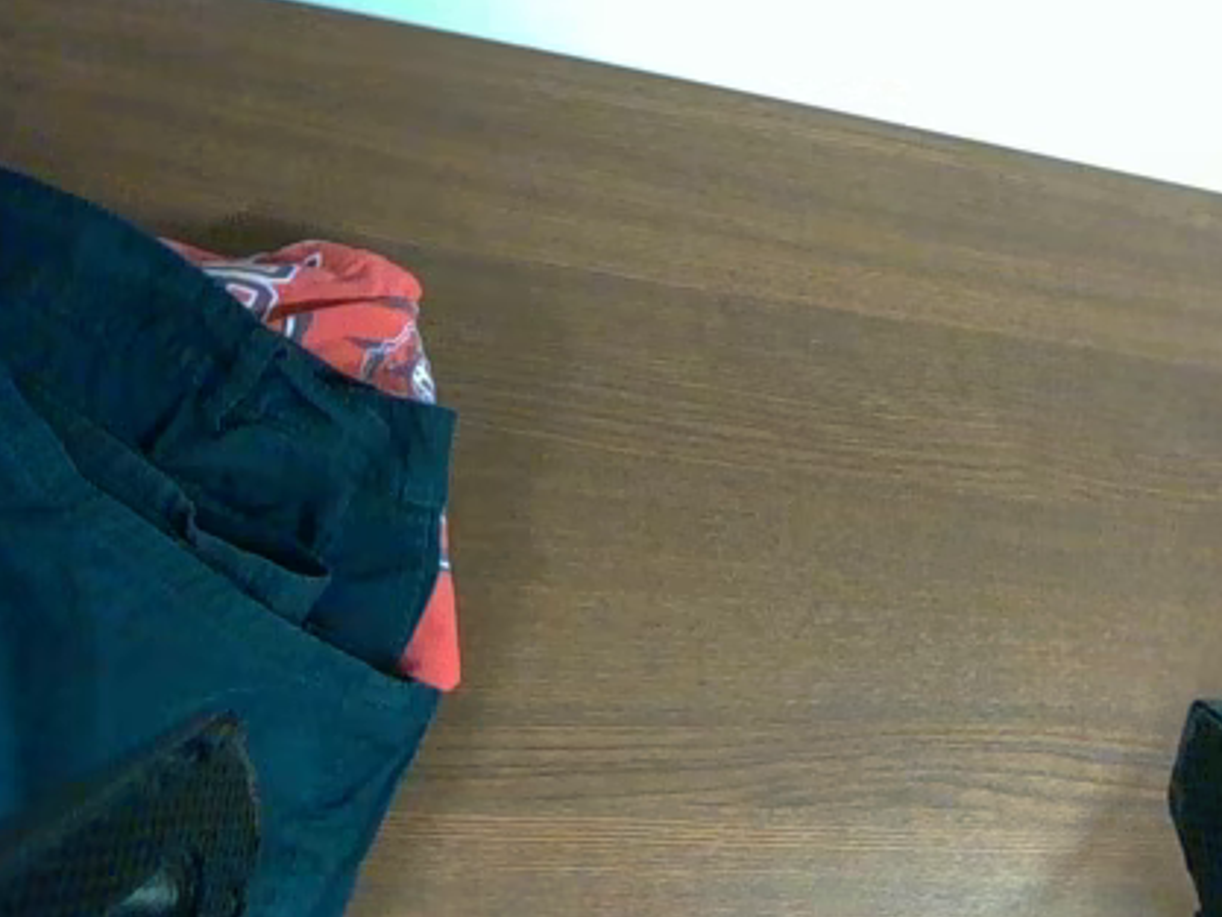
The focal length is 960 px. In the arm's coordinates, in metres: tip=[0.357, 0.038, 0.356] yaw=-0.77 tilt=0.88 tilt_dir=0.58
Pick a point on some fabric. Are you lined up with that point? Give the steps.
Fabric: pixel (109, 505)
Spot straight below the gripper: (503, 800)
Offset right in the picture ≈ -0.142 m
Offset up in the picture ≈ 0.087 m
Picture right, in the arm's axes = (cos(yaw), sin(yaw)) = (cos(-0.77), sin(-0.77)) = (0.718, -0.696)
Picture up, in the arm's axes = (-sin(yaw), cos(yaw)) = (0.696, 0.718)
Move = offset right × picture right + offset up × picture up = -0.142 × (0.718, -0.696) + 0.087 × (0.696, 0.718) = (-0.041, 0.161) m
New position = tip + move = (0.357, 0.038) + (-0.041, 0.161) = (0.316, 0.199) m
Distance to move = √((-0.041)² + 0.161²) = 0.166 m
Lined up (within 0.02 m)? 0.166 ≥ 0.02, so no
